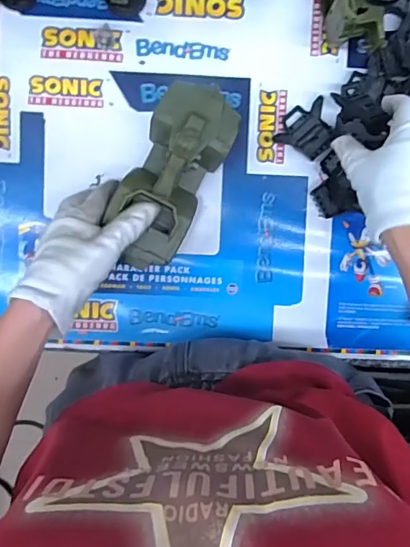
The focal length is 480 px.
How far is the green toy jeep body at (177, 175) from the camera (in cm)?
47.5
